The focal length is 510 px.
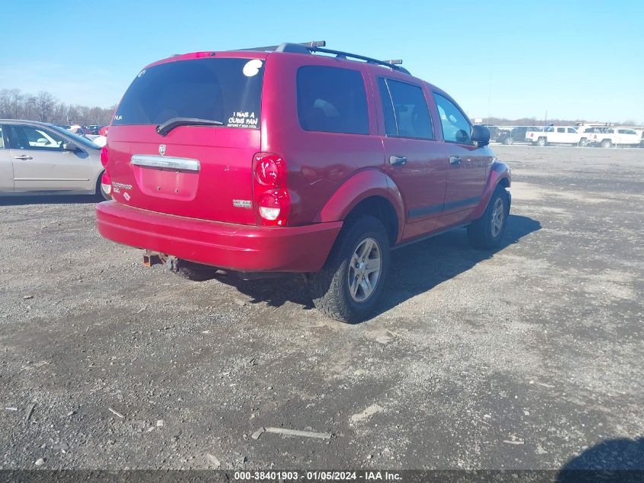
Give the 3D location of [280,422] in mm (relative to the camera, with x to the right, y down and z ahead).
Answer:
(-227, 988, 2762)

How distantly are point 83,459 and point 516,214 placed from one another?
29.8ft

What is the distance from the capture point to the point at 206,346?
3658 millimetres

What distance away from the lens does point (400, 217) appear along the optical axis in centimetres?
452

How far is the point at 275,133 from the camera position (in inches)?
130

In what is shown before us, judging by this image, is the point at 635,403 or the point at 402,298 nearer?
the point at 635,403

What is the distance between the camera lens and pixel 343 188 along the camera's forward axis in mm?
3781

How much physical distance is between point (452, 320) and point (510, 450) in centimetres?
173

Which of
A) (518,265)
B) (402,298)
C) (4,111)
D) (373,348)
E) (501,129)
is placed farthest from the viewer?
(501,129)

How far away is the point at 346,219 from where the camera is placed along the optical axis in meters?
3.99

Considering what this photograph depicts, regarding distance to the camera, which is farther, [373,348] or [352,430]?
[373,348]

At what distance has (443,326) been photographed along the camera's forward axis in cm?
411

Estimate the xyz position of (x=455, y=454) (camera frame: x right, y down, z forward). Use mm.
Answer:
(668, 1062, 2522)

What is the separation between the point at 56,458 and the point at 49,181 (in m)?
8.10

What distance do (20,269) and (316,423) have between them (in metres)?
4.25

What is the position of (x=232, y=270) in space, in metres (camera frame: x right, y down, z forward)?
(-0.64, 0.21, 3.58)

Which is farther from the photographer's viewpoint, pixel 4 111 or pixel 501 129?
pixel 501 129

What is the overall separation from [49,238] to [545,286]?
6.28m

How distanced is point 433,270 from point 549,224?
410 centimetres

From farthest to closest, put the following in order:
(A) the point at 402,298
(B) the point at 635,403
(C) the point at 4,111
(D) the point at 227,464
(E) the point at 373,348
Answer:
(C) the point at 4,111 → (A) the point at 402,298 → (E) the point at 373,348 → (B) the point at 635,403 → (D) the point at 227,464

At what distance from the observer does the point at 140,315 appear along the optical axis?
4202 millimetres

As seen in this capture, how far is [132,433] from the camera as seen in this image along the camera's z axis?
8.68 ft

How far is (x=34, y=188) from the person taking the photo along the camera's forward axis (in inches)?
363
